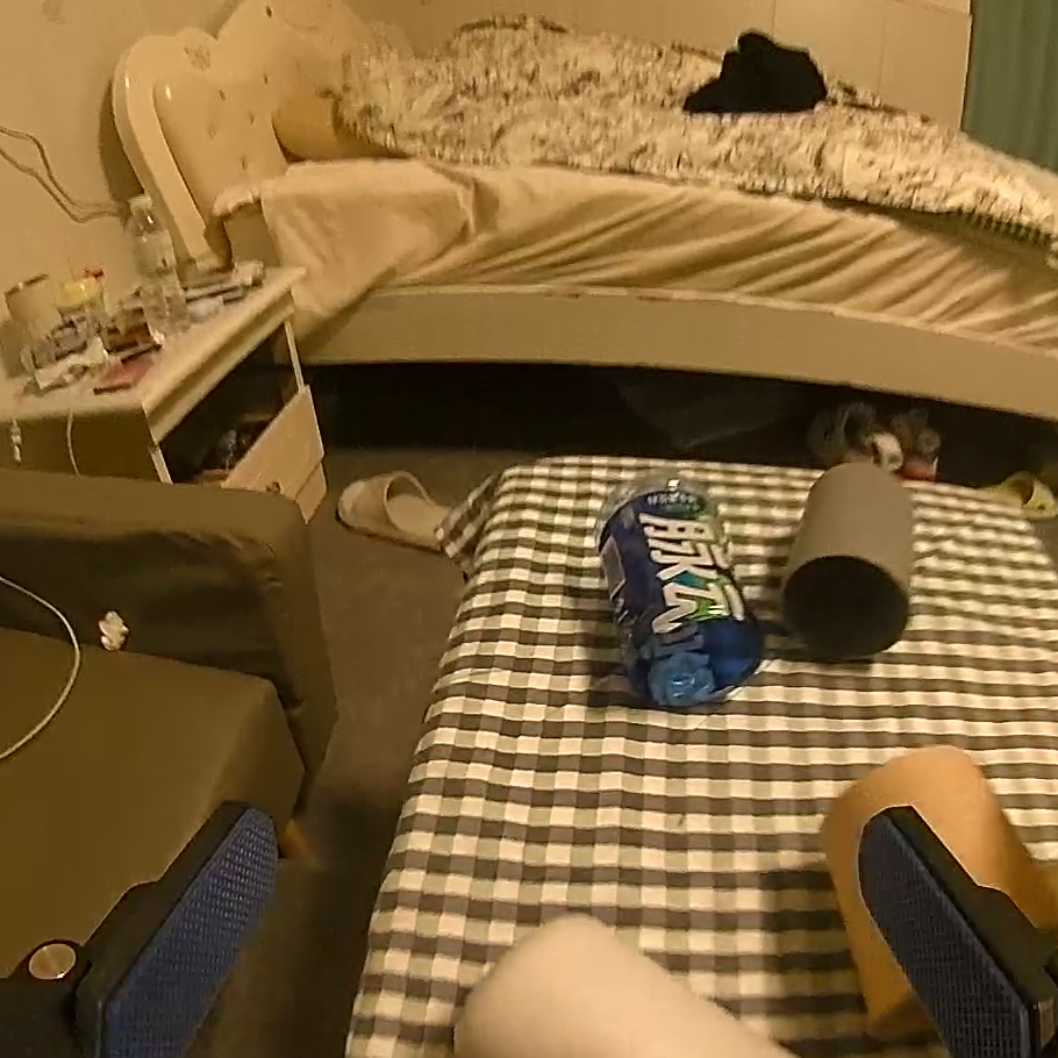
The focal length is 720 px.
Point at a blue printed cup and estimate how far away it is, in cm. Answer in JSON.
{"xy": [680, 598], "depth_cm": 30.7}
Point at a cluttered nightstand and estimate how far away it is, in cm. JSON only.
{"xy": [151, 371], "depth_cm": 75.6}
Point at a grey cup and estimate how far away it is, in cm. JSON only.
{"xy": [849, 563], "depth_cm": 33.7}
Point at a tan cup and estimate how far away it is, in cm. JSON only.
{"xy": [964, 796], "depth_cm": 21.9}
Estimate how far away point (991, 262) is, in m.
0.962
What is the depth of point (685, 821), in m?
0.299
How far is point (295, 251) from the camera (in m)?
1.082
